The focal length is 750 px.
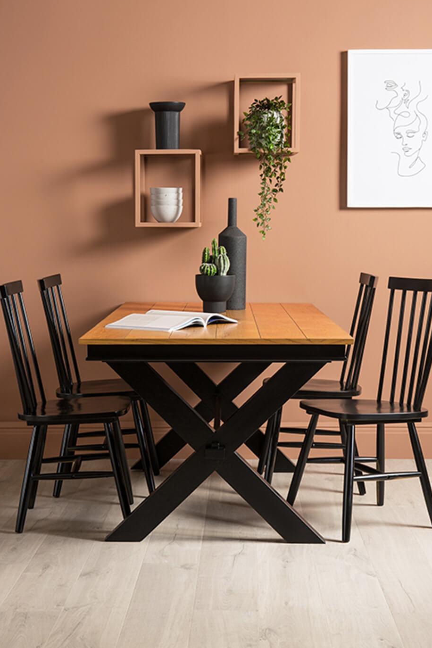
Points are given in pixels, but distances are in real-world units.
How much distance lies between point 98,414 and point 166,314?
0.49 metres

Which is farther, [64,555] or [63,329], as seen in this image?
[63,329]

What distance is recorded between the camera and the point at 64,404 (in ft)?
9.84

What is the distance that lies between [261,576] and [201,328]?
0.89 m

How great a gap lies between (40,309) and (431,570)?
2239 mm

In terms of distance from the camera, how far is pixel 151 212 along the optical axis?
371 centimetres

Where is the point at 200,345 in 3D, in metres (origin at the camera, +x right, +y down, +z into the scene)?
(-0.05, 0.07, 2.52)

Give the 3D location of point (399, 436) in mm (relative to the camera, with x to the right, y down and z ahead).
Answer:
(940, 575, 3818)

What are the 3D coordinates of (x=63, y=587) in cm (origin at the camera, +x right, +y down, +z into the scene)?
(-48, 83, 235)

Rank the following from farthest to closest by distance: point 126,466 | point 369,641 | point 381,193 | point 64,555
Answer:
point 381,193
point 126,466
point 64,555
point 369,641

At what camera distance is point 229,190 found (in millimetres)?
3696

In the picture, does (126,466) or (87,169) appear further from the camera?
(87,169)

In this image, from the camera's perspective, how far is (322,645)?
2022 millimetres

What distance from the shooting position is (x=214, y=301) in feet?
9.91

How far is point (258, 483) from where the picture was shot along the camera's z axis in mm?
2702

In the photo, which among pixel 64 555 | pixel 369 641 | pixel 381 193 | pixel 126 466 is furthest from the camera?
pixel 381 193

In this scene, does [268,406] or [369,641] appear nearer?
[369,641]

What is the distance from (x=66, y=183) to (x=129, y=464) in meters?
1.44

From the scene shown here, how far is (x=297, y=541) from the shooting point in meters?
2.73

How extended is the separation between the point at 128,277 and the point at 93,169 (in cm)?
56

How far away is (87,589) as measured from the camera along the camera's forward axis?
7.71 ft

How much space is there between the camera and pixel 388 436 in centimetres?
382

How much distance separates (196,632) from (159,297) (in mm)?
1966
